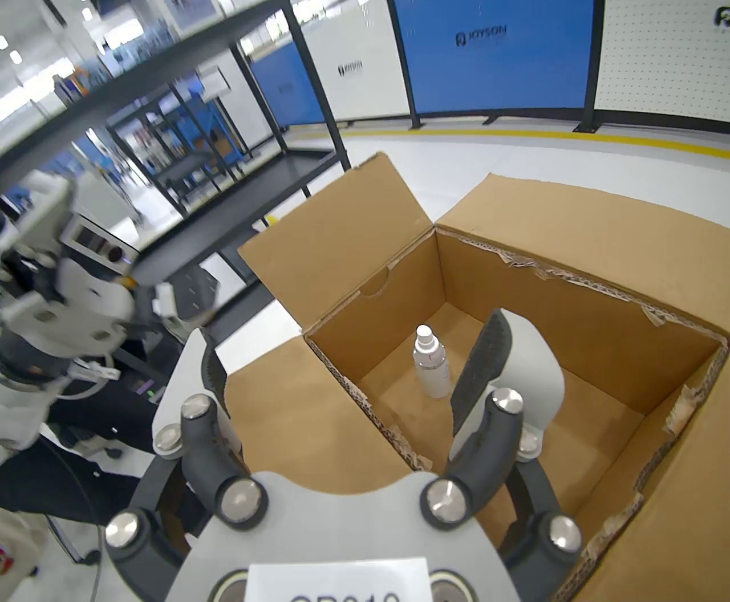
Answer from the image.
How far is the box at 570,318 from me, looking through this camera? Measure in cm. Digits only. 28.6
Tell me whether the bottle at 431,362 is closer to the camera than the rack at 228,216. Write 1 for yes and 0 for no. 1
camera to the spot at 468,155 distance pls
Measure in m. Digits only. 1.960
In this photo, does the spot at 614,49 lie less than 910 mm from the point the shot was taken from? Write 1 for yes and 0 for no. 0
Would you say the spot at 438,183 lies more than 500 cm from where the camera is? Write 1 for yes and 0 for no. 0
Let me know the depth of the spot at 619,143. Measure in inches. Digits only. 59.2
